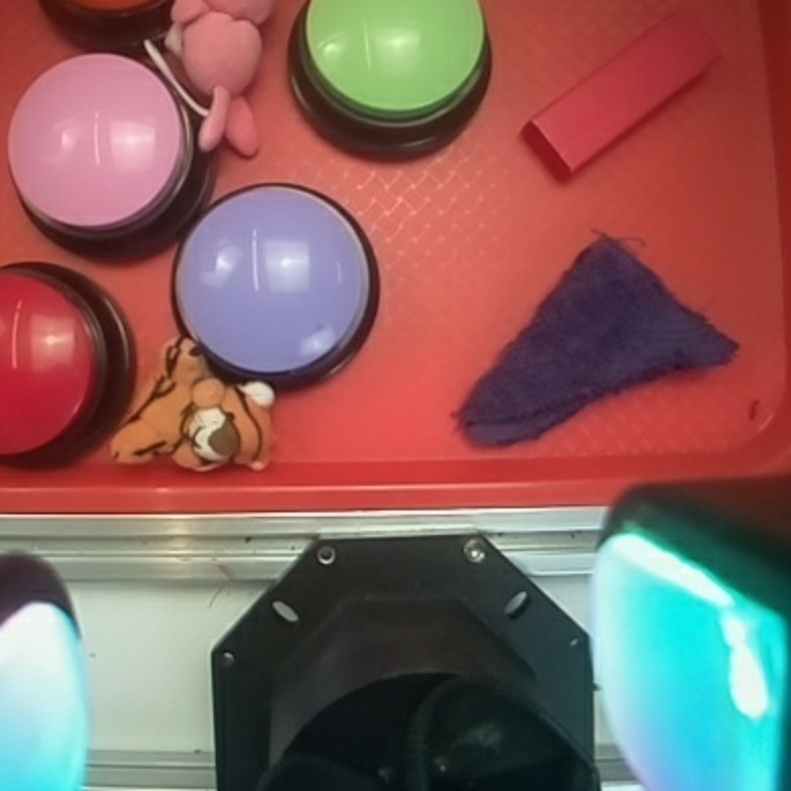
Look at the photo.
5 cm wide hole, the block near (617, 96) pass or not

yes

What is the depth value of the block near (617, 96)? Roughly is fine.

28 cm

